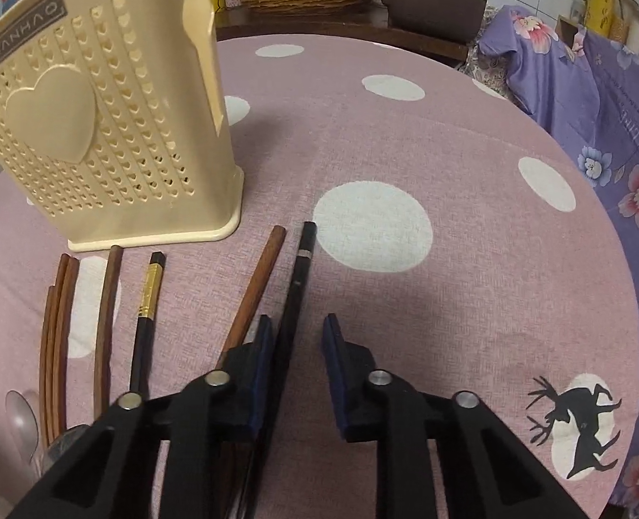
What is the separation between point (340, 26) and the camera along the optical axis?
0.46m

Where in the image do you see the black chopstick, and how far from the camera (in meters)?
(299, 285), 0.140 meters

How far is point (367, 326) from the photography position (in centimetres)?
13.2

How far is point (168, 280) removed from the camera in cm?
14.2

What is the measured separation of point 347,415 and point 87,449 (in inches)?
2.72

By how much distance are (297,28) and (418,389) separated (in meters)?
0.66

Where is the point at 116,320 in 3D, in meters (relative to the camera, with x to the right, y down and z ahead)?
(-0.109, 0.035, 0.127)

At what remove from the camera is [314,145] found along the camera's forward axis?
0.671ft

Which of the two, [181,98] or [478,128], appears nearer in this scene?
[181,98]

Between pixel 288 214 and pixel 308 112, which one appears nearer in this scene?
pixel 288 214

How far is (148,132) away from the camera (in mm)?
94

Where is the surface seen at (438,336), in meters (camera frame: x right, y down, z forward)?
(0.058, 0.037, 0.129)

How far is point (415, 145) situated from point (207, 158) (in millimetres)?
162

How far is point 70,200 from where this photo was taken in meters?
0.12

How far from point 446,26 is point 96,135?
632 mm

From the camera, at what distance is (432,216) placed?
0.556ft

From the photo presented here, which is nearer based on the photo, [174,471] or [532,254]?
[174,471]

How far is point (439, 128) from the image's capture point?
8.88 inches
